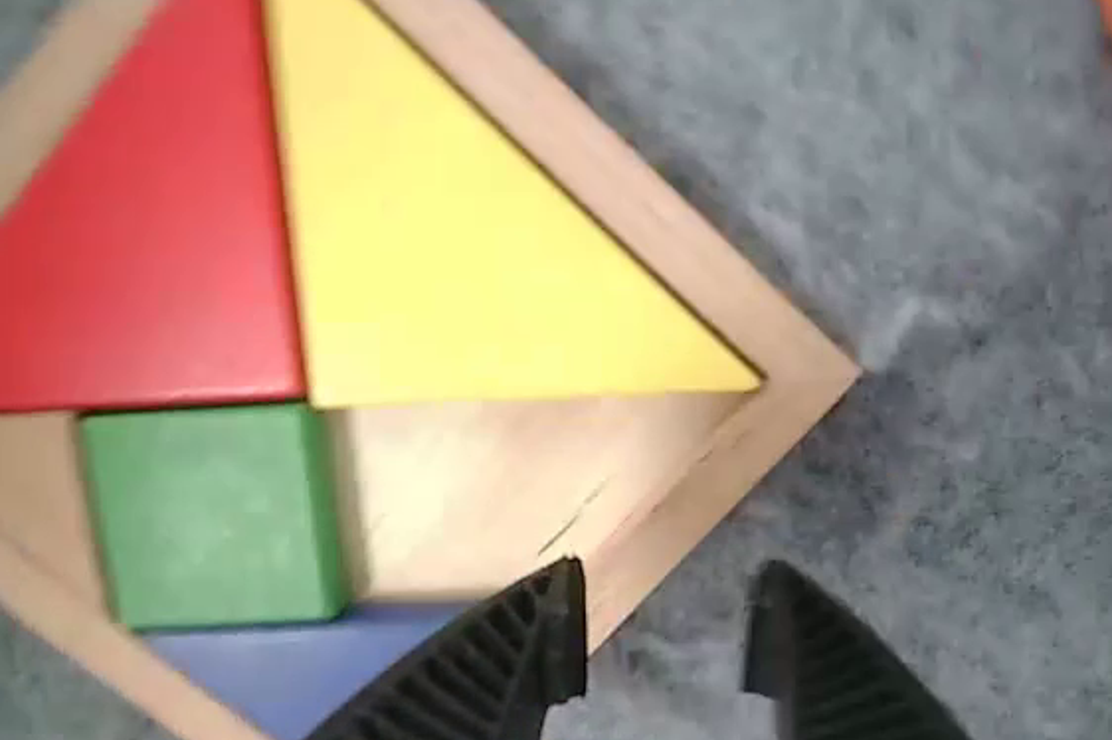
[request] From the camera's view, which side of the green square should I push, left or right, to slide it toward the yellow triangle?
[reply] left
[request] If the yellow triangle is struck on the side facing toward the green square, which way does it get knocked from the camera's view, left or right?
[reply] right
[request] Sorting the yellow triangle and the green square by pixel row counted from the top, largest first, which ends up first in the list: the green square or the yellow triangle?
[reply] the green square
